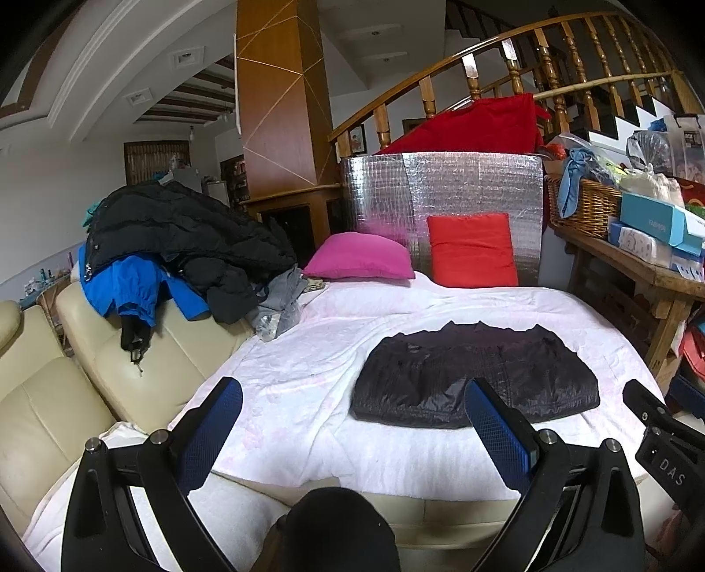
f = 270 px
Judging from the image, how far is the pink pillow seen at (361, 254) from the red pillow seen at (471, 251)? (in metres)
0.501 m

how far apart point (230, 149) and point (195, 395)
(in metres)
5.083 m

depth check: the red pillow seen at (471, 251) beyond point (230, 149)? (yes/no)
no

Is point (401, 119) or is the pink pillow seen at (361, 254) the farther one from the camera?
point (401, 119)

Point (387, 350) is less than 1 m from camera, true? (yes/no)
yes

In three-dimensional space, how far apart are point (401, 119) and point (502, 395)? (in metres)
4.324 m

